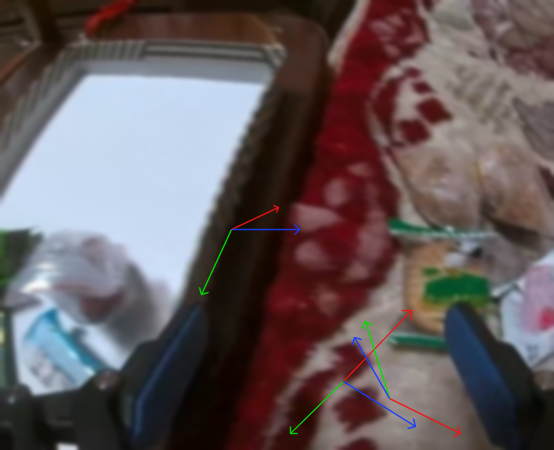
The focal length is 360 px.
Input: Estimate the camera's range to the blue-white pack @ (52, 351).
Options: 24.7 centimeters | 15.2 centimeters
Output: 15.2 centimeters
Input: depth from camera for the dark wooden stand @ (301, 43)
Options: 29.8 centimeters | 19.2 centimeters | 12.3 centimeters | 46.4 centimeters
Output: 29.8 centimeters
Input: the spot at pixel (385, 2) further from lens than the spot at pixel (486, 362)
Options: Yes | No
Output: Yes
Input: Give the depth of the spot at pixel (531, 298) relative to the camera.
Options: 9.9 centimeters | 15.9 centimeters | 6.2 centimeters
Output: 15.9 centimeters
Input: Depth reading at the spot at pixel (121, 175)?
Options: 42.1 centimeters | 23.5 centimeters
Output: 23.5 centimeters
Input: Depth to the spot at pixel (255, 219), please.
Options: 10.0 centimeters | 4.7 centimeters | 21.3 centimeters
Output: 21.3 centimeters
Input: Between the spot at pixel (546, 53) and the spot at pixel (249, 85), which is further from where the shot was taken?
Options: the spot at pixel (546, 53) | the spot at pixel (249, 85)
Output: the spot at pixel (546, 53)
